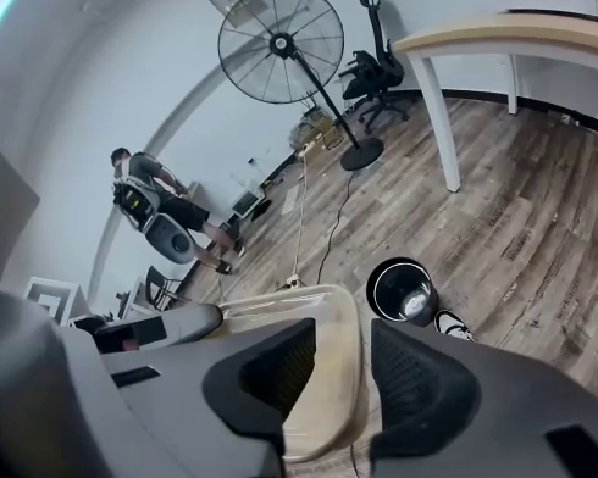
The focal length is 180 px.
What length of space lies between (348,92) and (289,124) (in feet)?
3.42

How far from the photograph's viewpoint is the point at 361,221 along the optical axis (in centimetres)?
114.1

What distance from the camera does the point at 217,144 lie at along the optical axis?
7.231ft

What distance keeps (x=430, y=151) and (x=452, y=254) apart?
806 mm

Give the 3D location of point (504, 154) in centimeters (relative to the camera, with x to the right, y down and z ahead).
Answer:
(116.3, -49.5, 61.2)

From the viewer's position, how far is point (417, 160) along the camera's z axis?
1.06 meters

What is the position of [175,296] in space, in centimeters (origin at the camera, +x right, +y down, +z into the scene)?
(-223.2, 102.6, 310.2)

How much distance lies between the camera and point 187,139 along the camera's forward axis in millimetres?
2058

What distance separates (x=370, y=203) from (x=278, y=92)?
103.0 cm

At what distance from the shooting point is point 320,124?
6.848 ft

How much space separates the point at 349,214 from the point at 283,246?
2.094 ft

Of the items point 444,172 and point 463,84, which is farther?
point 463,84

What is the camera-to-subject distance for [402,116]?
4.505 ft

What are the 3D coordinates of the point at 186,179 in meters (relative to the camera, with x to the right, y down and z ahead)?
(-1.515, -0.753, 2.309)

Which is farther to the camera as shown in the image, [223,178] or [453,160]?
[223,178]

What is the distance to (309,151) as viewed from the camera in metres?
2.13

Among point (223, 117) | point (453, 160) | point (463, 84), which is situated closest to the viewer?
point (453, 160)

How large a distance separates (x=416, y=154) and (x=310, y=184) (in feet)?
3.46

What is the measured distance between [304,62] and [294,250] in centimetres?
139.1

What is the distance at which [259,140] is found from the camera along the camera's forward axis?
7.625ft

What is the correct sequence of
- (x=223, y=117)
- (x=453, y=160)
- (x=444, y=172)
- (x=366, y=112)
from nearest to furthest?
(x=453, y=160)
(x=444, y=172)
(x=366, y=112)
(x=223, y=117)

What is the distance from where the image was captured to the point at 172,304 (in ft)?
10.33

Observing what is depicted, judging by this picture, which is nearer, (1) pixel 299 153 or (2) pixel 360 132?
(2) pixel 360 132
